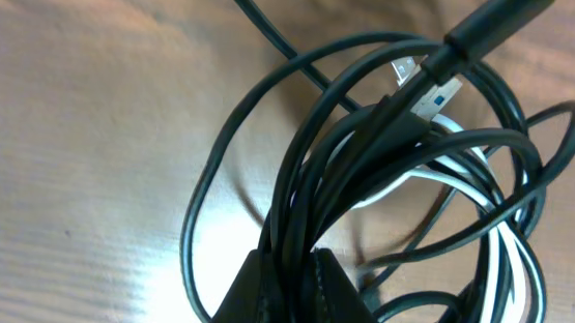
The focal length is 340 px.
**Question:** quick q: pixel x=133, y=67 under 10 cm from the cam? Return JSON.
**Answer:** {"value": false}

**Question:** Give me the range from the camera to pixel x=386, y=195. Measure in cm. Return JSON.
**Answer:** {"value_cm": 20.6}

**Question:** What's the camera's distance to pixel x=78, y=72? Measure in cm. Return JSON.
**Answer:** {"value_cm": 18.5}

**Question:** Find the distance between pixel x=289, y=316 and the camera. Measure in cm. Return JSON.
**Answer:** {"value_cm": 8.3}

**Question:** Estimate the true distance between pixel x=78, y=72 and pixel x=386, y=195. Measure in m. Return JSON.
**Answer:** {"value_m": 0.191}

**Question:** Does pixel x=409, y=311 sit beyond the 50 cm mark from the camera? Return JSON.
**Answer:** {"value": false}

